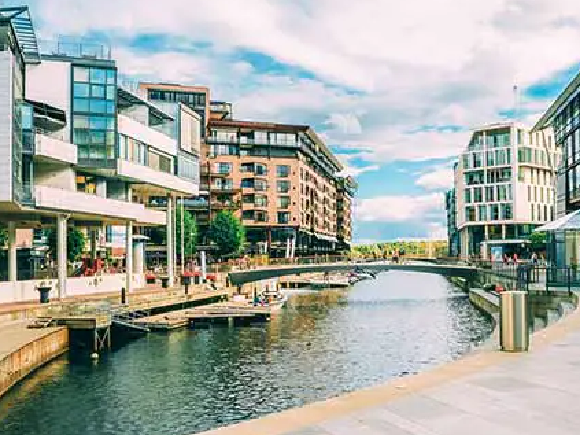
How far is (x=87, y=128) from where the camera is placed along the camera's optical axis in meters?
42.7

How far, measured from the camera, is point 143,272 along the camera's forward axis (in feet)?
192

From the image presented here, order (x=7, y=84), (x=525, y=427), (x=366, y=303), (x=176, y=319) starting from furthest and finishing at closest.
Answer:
(x=366, y=303) > (x=176, y=319) > (x=7, y=84) > (x=525, y=427)

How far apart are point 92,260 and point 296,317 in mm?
19212

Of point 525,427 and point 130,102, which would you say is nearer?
point 525,427

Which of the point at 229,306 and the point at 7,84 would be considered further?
the point at 229,306

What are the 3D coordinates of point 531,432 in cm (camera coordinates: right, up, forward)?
(287, -256, 679)

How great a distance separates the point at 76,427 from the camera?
18362 mm

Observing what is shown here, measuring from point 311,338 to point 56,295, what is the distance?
53.9ft

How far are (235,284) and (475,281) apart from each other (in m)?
26.2

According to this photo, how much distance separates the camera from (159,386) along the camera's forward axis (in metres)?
23.8

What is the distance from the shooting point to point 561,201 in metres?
64.3

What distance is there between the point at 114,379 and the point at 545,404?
67.4 ft

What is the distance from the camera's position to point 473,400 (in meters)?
8.39

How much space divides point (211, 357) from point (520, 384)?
22198mm

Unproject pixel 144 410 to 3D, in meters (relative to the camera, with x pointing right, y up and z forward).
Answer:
(-4.81, -6.48, 20.11)

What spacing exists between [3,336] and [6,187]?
8.86 m

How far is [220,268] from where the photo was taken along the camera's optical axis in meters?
67.6

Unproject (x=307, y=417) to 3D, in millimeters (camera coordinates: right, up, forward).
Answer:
(242, -2614, 7676)

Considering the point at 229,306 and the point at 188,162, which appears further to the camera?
the point at 188,162

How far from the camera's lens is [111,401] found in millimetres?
21544

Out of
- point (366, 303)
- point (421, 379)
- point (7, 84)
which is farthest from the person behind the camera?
point (366, 303)

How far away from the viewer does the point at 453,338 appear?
113 ft
